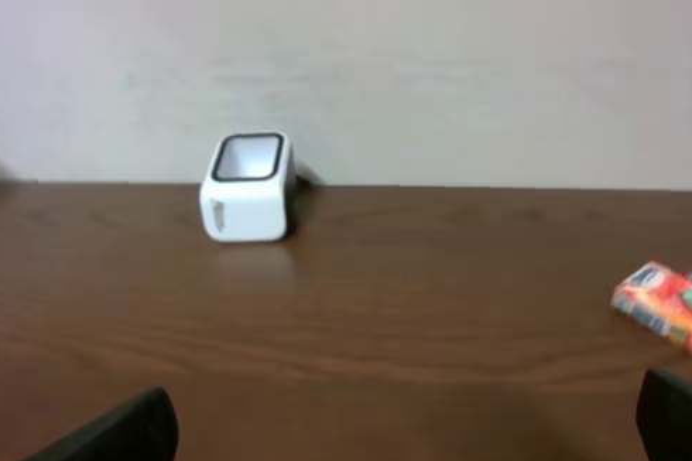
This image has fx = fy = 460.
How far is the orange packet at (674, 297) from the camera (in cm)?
37.0
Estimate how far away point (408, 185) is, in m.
0.604
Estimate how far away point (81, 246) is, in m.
0.495
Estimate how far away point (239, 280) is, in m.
0.430
